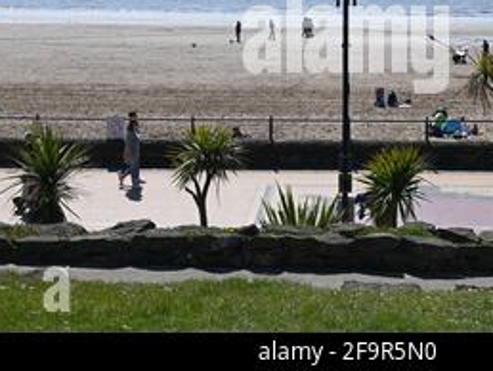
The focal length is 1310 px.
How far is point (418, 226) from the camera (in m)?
12.89
